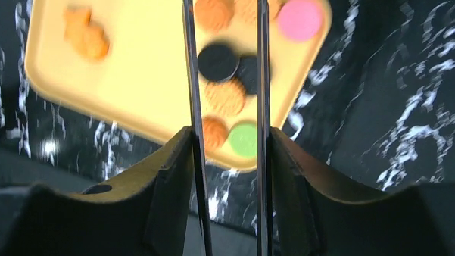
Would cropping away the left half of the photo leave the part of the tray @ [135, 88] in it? no
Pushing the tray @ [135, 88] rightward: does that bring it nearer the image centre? yes
